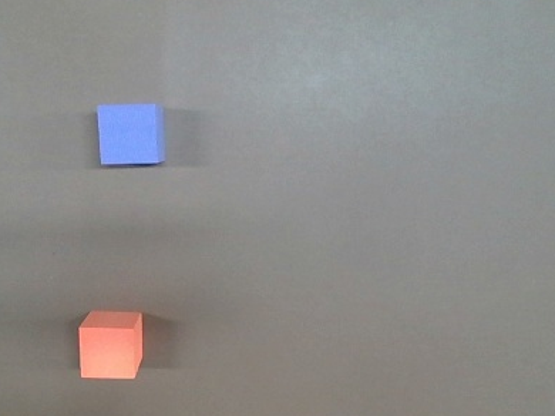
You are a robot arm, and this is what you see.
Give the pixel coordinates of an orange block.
column 111, row 345
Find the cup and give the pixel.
The camera can't see the cup from here.
